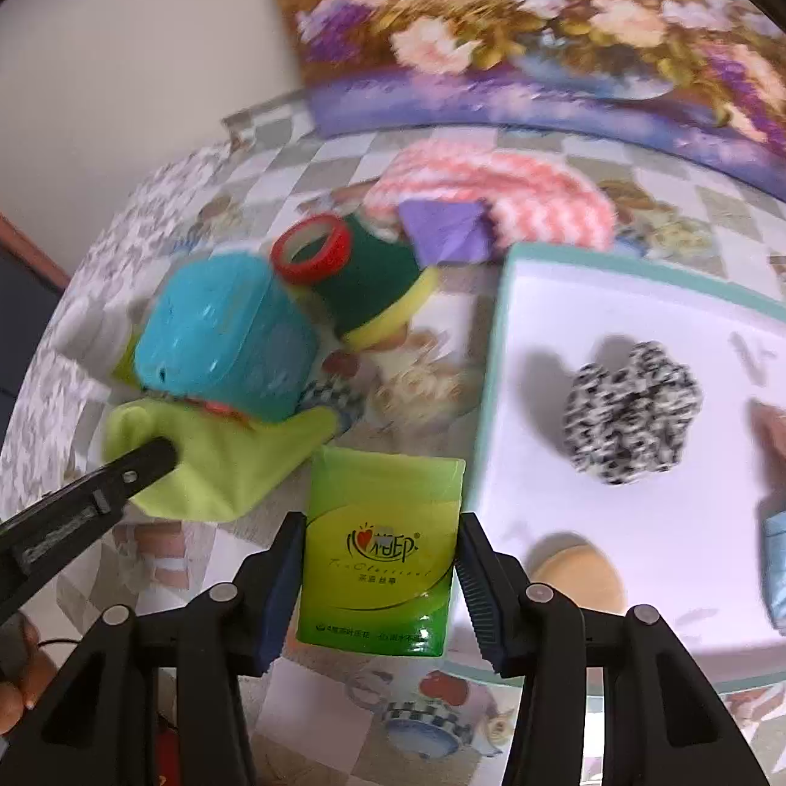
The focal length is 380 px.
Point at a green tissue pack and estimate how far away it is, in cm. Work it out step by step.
Position in the image: (381, 533)
Opposite edges: (305, 545), (453, 560)
Span in the image = √((453 - 305)² + (560 - 545)²) = 149 px
Actual span ≈ 4.3 cm
Depth = focal length × actual span / span in the image = 380 × 4.3 / 149 = 11.0 cm
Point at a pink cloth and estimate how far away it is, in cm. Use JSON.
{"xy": [538, 199], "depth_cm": 17.7}
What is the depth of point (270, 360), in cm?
19.5
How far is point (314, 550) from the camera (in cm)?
10.5
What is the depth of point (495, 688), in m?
0.15
